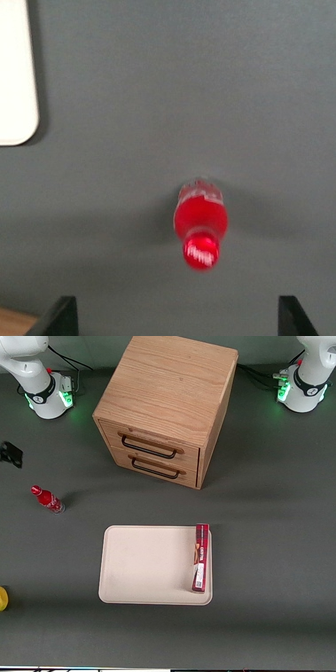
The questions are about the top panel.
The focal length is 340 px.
> Where along the depth axis is the coke bottle at (198, 223), counting from the camera?
A) 0.783m B) 0.458m C) 0.268m
C
> Range to the spot at pixel (136, 182)?
A) 0.213m B) 0.108m C) 0.836m D) 0.422m
D
> What's the distance from my viewpoint to the spot at pixel (335, 288)?
A) 1.219m B) 0.426m C) 0.721m
B
> Quick one: depth of the spot at pixel (54, 316)?
A) 0.197m B) 0.313m C) 0.499m D) 0.124m
D
> What's the distance from my viewpoint to the spot at pixel (64, 240)?
A) 0.441m B) 0.739m C) 0.263m D) 1.238m
A
> Depth to the spot at pixel (281, 93), please.
A) 0.394m B) 0.935m C) 0.607m D) 1.440m
A
> The spot at pixel (79, 258) — depth?
A) 0.220m B) 0.891m C) 0.443m D) 1.792m
C
> does the camera sit more than 0.9m from the spot at pixel (260, 32)
A) Yes B) No
B
